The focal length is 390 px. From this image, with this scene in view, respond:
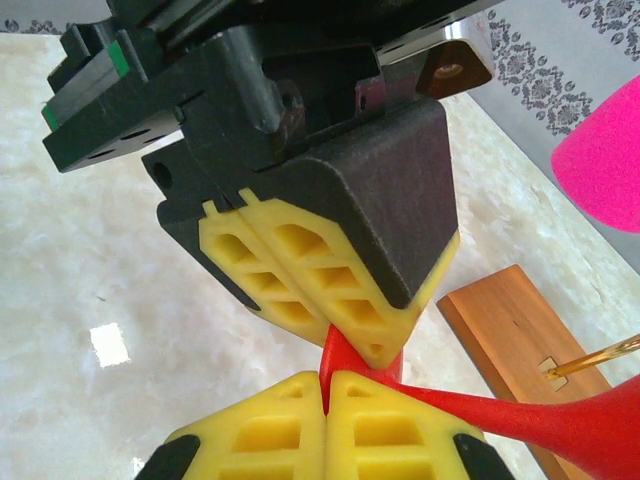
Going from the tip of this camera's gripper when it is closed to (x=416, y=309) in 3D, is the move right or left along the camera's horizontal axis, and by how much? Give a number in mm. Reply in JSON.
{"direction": "right", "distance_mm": 19}

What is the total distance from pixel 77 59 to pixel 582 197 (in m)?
0.276

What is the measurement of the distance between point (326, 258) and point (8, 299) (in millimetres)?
272

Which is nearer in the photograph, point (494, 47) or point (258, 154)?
point (258, 154)

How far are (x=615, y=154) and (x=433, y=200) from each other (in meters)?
0.206

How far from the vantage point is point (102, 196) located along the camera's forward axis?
31.9 cm

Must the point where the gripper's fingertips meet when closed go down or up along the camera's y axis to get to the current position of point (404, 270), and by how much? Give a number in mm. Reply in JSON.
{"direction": "up", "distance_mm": 30}

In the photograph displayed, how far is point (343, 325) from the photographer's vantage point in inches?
3.62

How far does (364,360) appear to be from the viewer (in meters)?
0.101

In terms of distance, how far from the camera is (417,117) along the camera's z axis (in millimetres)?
88

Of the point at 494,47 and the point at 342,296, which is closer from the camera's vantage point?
the point at 342,296

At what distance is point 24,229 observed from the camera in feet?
0.924

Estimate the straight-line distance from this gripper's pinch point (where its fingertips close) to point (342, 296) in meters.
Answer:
0.026

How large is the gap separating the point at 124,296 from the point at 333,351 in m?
0.237

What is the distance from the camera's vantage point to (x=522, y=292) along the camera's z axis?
0.407 meters

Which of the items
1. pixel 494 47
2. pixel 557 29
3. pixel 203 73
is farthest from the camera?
pixel 494 47

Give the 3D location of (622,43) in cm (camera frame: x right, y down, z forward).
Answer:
(41.0, -27.2, 52.9)

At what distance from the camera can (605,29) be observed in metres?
0.539

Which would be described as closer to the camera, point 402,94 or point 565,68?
point 402,94

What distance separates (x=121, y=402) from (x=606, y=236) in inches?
26.63

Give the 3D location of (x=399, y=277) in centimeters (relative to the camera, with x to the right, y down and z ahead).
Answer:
(1.5, 0.6, 7.4)

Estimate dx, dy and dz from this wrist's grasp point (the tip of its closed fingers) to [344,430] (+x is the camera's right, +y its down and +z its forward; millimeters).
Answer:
(3, -4, -28)

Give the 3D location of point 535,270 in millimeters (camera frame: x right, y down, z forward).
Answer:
(259, 32, 470)

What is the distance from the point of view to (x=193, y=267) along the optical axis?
313 millimetres

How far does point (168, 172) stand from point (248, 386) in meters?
0.226

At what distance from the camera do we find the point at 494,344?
35.4 centimetres

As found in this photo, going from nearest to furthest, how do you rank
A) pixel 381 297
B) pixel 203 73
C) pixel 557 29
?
pixel 203 73
pixel 381 297
pixel 557 29
